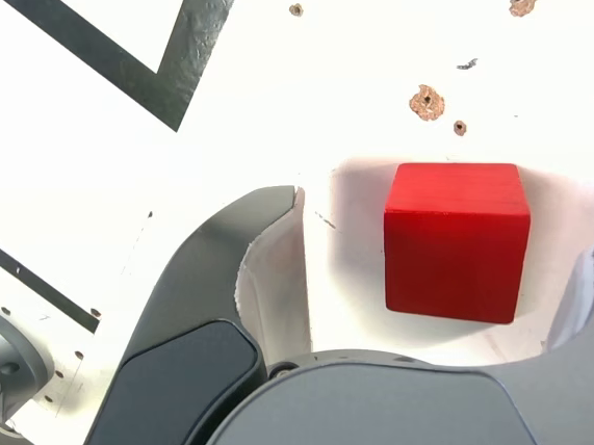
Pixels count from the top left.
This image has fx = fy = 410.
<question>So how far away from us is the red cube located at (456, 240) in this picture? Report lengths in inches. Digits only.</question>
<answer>4.6</answer>
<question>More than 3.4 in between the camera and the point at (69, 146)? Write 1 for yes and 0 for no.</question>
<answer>1</answer>
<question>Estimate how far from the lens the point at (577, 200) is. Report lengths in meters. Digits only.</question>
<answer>0.139</answer>
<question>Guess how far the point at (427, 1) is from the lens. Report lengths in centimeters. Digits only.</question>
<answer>12.6</answer>
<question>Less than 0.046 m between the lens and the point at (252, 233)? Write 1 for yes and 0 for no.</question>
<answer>0</answer>
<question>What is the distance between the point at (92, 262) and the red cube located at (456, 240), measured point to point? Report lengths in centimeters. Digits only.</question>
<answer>22.2</answer>
